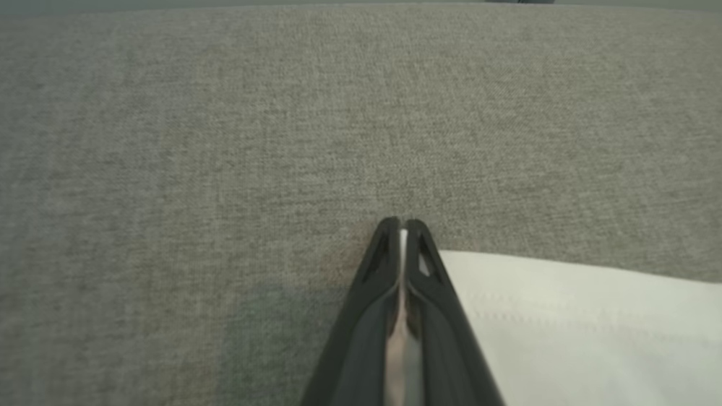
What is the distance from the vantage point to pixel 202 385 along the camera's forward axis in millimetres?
77

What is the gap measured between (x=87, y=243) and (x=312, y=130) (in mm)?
65

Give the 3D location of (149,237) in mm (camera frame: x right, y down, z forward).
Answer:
(-52, 9, 91)

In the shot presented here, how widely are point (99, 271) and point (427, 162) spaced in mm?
89

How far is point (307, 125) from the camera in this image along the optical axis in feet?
0.363

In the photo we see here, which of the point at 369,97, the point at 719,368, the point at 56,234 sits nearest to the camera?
the point at 719,368

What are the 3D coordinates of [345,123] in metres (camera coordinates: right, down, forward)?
(-0.005, -0.025, 0.112)

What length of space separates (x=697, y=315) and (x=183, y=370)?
0.120m

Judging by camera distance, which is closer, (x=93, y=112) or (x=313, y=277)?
(x=313, y=277)

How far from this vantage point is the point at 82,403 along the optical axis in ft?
0.244

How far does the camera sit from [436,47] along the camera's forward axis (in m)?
0.132

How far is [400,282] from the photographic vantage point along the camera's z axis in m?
0.069

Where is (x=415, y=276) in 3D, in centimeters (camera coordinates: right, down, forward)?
(1.1, 1.4, 6.8)

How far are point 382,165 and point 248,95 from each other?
0.049 metres

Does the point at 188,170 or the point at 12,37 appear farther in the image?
the point at 12,37

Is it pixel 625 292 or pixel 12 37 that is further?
pixel 12 37

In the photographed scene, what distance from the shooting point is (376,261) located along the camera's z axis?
7.2 cm

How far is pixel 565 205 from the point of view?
3.96 inches

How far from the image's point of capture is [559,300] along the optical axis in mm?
75

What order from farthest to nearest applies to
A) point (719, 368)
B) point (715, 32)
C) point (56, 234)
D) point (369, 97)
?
point (715, 32) > point (369, 97) > point (56, 234) > point (719, 368)

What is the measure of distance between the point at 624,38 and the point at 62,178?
209mm

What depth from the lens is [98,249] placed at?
3.53 inches

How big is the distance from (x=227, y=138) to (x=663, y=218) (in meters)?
0.135
